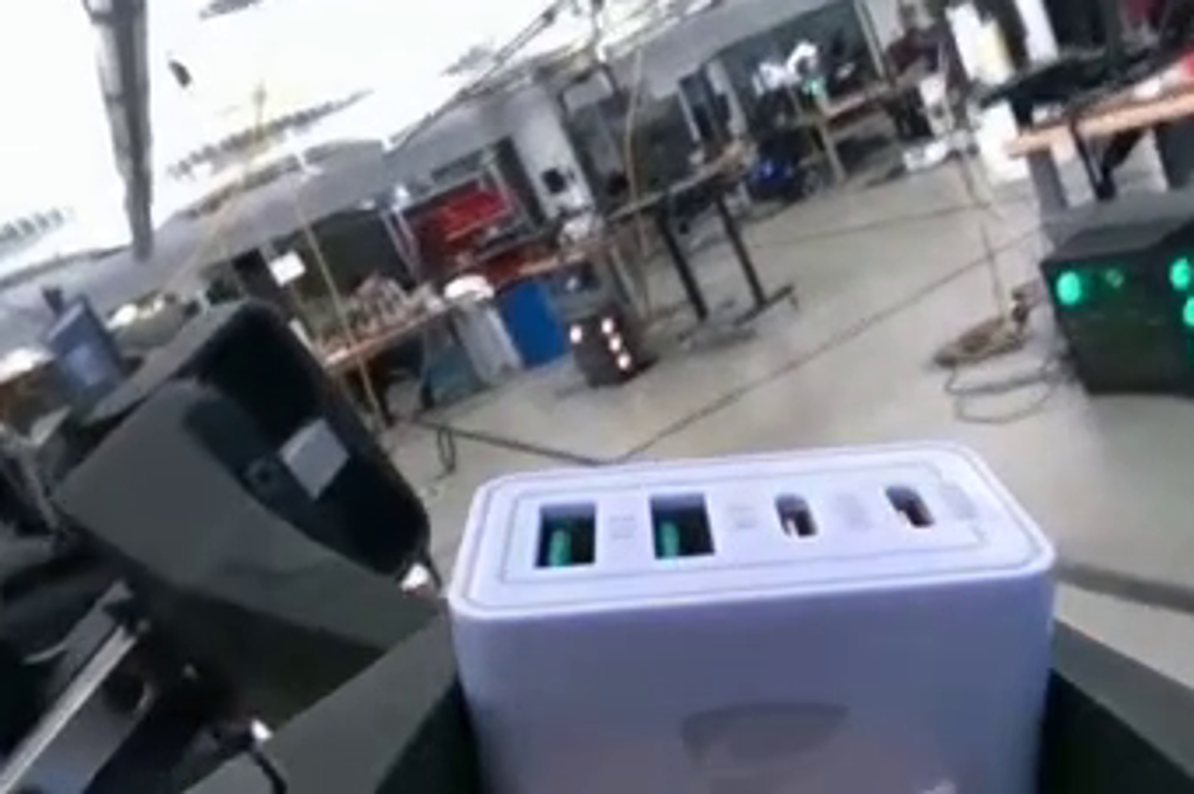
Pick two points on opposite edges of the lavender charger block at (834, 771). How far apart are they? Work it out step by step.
Real size ~ 4.4 cm
Edge pixels: (481, 771), (1034, 771)
Size in the image = 1034 - 481 = 553 px
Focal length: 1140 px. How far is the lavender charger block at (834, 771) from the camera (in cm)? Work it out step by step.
Depth = focal length * real size / size in the image = 1140 * 4.4 / 553 = 9.1 cm
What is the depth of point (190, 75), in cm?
515.3
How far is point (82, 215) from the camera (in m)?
4.812
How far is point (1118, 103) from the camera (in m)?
3.388
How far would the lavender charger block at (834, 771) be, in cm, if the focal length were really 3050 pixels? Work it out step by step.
Depth = focal length * real size / size in the image = 3050 * 4.4 / 553 = 24.3 cm
